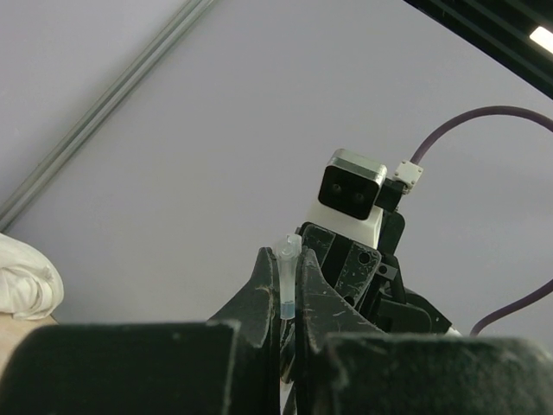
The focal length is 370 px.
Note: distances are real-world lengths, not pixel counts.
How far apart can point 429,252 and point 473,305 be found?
12.8 centimetres

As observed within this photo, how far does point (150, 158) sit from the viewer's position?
2.633 feet

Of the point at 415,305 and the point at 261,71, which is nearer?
the point at 415,305

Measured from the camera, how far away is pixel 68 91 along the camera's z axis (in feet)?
2.433

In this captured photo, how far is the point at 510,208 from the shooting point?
2.325 ft

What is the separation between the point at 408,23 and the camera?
0.776 meters

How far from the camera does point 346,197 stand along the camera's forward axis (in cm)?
27.1

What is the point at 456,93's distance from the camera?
746 millimetres

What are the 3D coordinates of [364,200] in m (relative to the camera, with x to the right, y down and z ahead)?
(0.063, -0.005, 0.267)

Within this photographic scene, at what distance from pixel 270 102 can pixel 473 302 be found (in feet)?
1.861

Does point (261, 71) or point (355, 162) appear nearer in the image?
point (355, 162)

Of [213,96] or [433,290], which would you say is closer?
[433,290]

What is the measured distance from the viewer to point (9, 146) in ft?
2.354

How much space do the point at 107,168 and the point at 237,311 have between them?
81.4 centimetres

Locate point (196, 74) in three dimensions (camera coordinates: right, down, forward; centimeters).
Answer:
(-17.3, -28.9, 81.7)

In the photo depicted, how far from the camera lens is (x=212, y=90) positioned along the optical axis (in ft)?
2.650

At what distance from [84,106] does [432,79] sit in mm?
730
